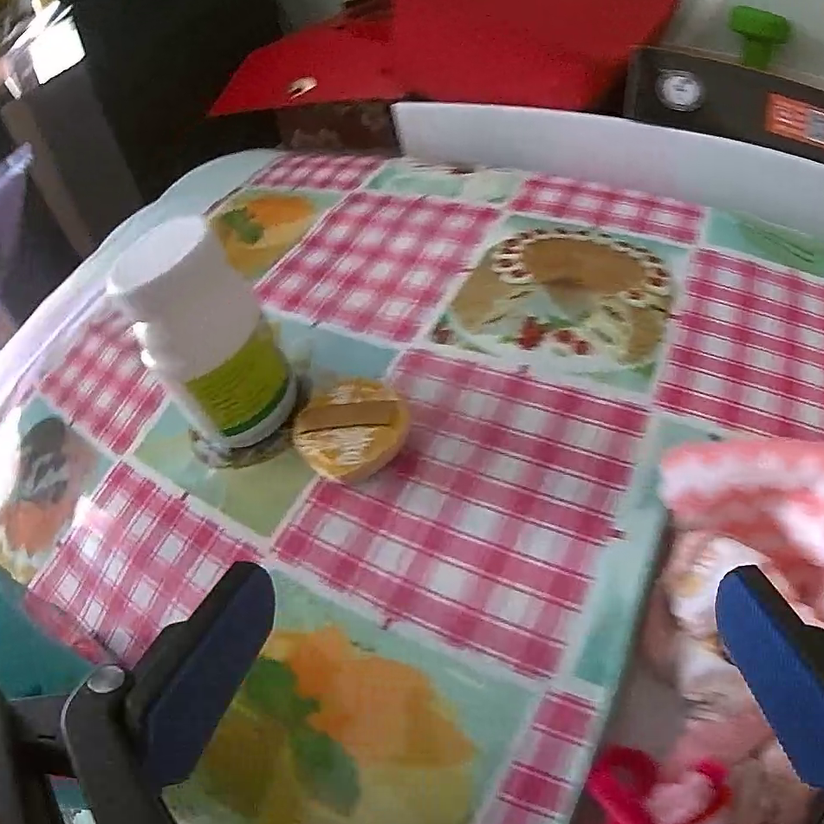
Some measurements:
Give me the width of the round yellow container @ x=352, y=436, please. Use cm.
About 4.9 cm.
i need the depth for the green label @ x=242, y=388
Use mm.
The camera is 213 mm from the green label @ x=242, y=388.
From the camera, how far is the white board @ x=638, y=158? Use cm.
Close to 36.1 cm.
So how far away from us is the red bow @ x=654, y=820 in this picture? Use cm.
That's 10.0 cm.
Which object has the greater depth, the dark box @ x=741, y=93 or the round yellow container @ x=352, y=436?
the dark box
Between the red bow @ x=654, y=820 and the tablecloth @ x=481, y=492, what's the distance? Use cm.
About 14.1 cm.
